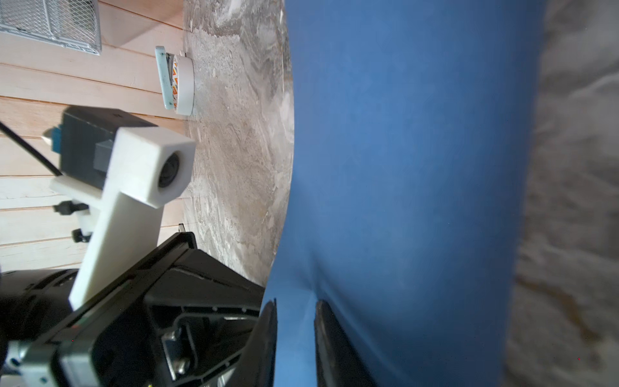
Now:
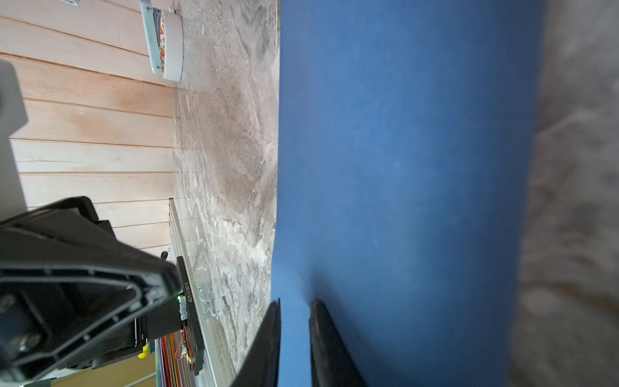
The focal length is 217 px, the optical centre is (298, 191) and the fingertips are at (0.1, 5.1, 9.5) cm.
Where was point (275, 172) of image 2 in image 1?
[286, 197]
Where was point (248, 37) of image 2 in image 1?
[257, 82]
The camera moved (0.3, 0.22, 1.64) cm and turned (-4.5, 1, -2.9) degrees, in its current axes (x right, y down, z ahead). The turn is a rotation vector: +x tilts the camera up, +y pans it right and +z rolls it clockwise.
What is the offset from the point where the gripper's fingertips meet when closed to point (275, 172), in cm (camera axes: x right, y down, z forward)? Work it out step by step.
Match in image 1: (286, 197)
Lens distortion: small
Corrected for the turn = (286, 197) rotated by (4.5, -1, 2.9) degrees = (282, 179)
Shift in x = 282 - 275 = 7 px, too small to triangulate
Estimated depth ≈ 12.1 cm
Right of the camera = (x - centre x) * depth / focal length = (275 - 298) * 12.1 / 217 = -1.3 cm
Down from the camera = (y - centre y) * depth / focal length = (172 - 191) * 12.1 / 217 = -1.1 cm
From the fingertips = (right, down, depth) - fingertips = (-1.3, -1.1, 12.1) - (0.1, 5.1, 9.5) = (-1.4, -6.2, 2.6) cm
Between the fingers? no
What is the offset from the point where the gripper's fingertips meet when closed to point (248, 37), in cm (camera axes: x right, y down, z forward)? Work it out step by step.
Match in image 1: (257, 82)
Lens distortion: small
Corrected for the turn = (257, 82) rotated by (4.5, -1, 2.9) degrees = (257, 57)
Shift in y = 57 - 37 = 20 px
Pixels from centre = 57 - 191 = -134 px
Depth = (focal length * move down - pixels from centre * move ahead) / shift = (217 * 0.22 - (-134) * 1.64) / 20 = (47.74 - (-219.76)) / 20 = 267.5 / 20 = 13.4 cm
Right of the camera ≈ -3.1 cm
Down from the camera ≈ -8.9 cm
From the fingertips = (right, down, depth) - fingertips = (-3.1, -8.9, 13.4) - (0.1, 5.1, 9.5) = (-3.2, -14.0, 3.9) cm
Between the fingers? no
